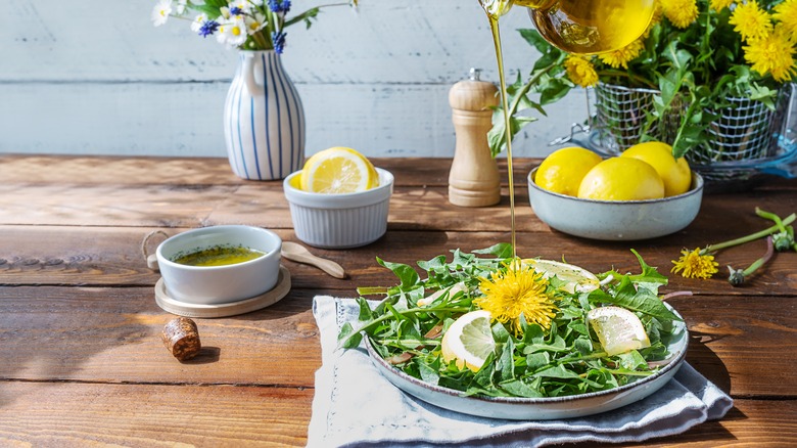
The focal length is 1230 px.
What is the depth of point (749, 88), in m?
1.183
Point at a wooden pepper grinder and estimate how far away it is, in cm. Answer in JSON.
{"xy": [473, 144], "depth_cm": 124.1}
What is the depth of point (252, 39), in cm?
134.4
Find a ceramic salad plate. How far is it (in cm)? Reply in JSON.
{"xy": [540, 405], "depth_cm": 79.5}
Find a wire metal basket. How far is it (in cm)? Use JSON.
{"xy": [729, 131], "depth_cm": 125.0}
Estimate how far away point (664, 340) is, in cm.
87.0
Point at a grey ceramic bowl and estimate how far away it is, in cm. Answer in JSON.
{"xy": [616, 213], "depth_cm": 109.4}
